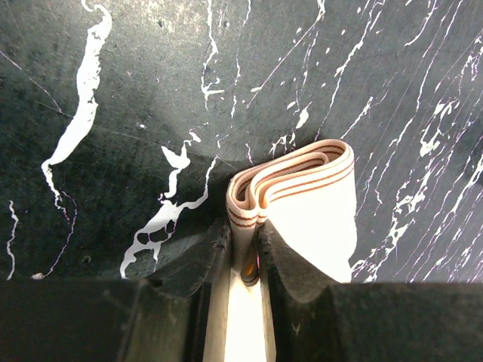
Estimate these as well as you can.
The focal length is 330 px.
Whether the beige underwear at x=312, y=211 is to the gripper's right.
yep

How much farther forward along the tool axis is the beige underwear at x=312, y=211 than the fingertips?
About 0.9 cm, forward only.

